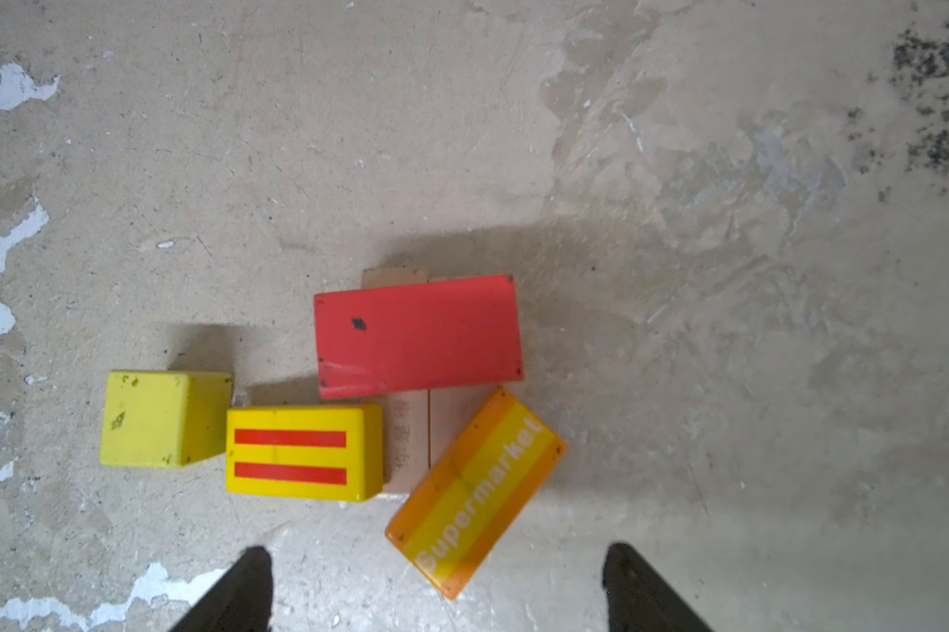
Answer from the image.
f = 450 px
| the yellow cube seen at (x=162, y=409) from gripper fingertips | 10.6 cm |
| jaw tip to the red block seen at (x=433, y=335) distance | 6.0 cm |
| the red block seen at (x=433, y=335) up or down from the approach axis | up |
